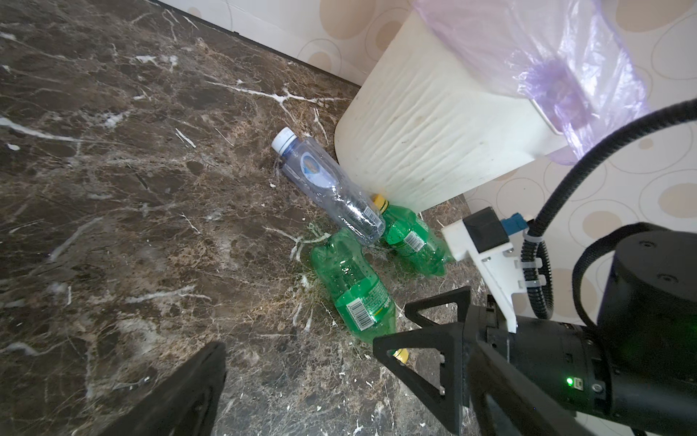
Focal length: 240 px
[request] After a 6 inches push forward along its pointing axis, is the end effector still shy of the green bottle at (410,237)? Yes or no?
[reply] yes
[request] After a 6.3 inches push forward along its pointing axis, is the end effector still shy of the yellow cap at (378,198)? Yes or no?
[reply] yes
[request] After a 10 inches push forward along its pointing axis, is the end effector still shy of the lilac bag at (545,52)? Yes or no?
[reply] no
[request] After a 7 inches push forward along its pointing axis, is the end effector still shy of the white cap at (284,138)? Yes or no?
[reply] yes
[request] Which one, up or down in the camera frame, makes the tool point straight at the white cap at (284,138)?
[reply] up
[request] With a tolerance of 2 inches, is the gripper pointed at the green bottle at (410,237)? Yes or no?
[reply] no
[request] how much do i slide the jaws over and up or down so they're lined up on the lilac bag
[reply] right 6.4 inches / up 4.4 inches
[request] Give the lateral move that would center the gripper on the yellow cap at (378,198).
[reply] right 2.1 inches
